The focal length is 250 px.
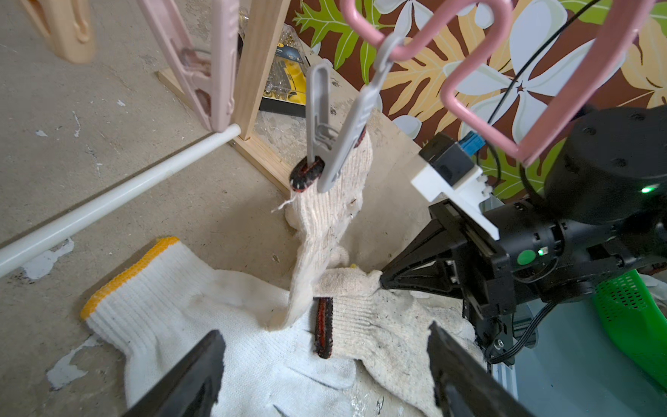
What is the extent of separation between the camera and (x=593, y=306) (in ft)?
1.89

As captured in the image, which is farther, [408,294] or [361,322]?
[408,294]

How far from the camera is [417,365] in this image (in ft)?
0.87

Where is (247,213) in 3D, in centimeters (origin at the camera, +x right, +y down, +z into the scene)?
(-9.3, 0.5, 27.2)

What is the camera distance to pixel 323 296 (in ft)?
0.81

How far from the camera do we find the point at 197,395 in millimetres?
79

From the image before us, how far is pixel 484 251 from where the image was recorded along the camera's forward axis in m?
0.21

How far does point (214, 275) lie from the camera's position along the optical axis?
0.22 m

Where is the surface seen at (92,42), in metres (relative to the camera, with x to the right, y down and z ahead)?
(-0.081, -0.052, 0.082)

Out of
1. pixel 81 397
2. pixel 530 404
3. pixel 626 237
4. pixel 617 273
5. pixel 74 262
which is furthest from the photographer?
pixel 530 404

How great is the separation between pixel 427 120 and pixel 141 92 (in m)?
0.56

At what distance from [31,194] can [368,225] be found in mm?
328

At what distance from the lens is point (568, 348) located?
1.485 feet

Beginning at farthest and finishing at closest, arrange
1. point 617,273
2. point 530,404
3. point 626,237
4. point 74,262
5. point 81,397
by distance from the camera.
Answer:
1. point 530,404
2. point 617,273
3. point 626,237
4. point 74,262
5. point 81,397

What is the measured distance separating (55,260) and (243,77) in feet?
0.67

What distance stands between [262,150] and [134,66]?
0.574 feet

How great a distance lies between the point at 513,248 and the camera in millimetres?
223

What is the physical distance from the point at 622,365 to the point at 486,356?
41.8 cm

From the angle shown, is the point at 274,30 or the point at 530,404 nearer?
the point at 274,30

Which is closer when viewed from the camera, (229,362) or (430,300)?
(229,362)

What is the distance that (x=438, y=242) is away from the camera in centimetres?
23.9

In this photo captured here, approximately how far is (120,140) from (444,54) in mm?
573

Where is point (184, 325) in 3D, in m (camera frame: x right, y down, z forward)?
(-0.110, 0.081, 0.188)
